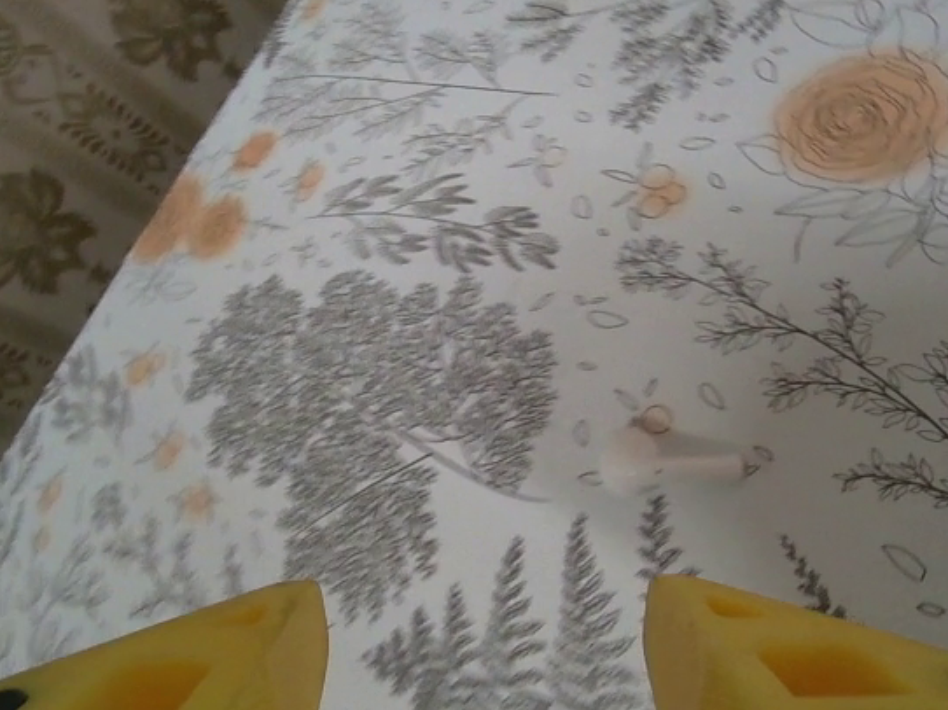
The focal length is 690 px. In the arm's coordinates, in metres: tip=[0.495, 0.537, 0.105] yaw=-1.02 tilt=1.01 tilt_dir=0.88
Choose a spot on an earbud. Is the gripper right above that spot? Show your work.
Earbud: pixel (669, 455)
Where the gripper would land: (640, 646)
Gap right in the image ≈ 0.013 m
Gap up in the image ≈ 0.042 m
Image right, in the arm's axes = (cos(yaw), sin(yaw)) = (cos(-1.02), sin(-1.02)) = (0.523, -0.852)
Image up, in the arm's axes = (-sin(yaw), cos(yaw)) = (0.852, 0.523)
Move = gap right * image right + gap up * image up = 0.013 * (0.523, -0.852) + 0.042 * (0.852, 0.523) = (0.043, 0.011) m
Goal = tip + move = (0.495, 0.537) + (0.043, 0.011) = (0.538, 0.548) m
Distance to move = sqrt(0.043^2 + 0.011^2) = 0.044 m
Lined up (within 0.02 m)? 0.044 >= 0.02, so no
